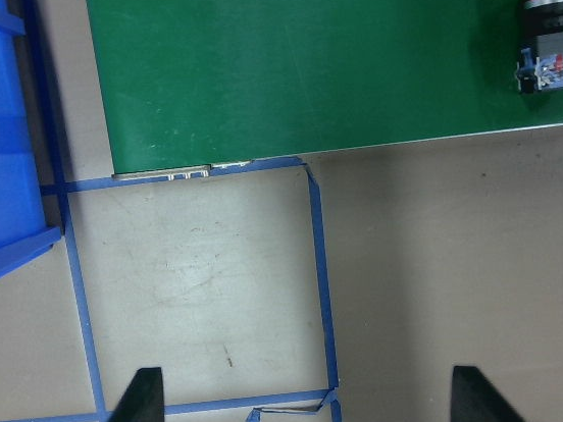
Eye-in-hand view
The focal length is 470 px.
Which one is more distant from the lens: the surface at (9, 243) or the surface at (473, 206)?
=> The surface at (473, 206).
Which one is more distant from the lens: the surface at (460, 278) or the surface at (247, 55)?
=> The surface at (460, 278).
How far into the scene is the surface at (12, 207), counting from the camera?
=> 15.5 in.
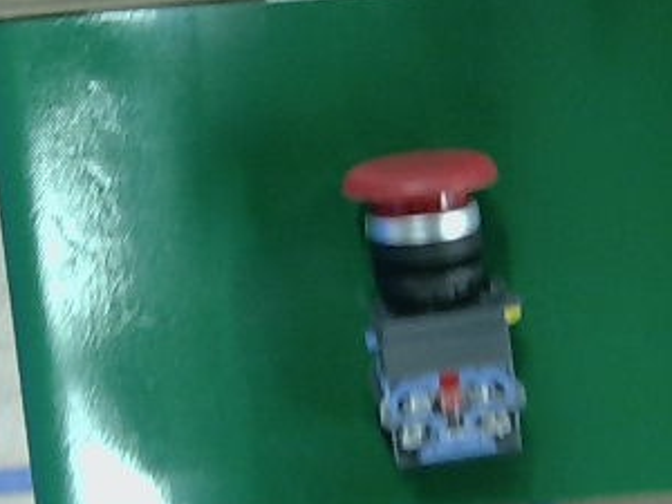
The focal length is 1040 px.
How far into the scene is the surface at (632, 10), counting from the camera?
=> 11.0 in.
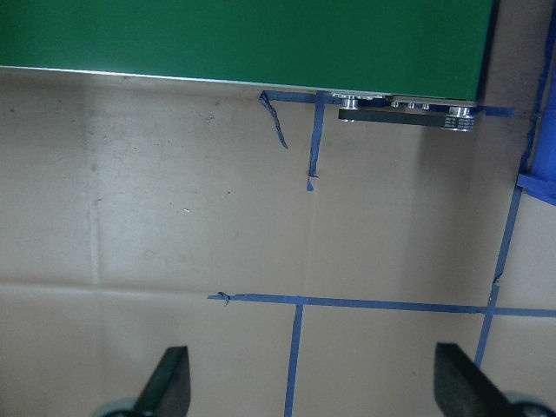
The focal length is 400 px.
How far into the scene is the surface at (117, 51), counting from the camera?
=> 13.9 in.
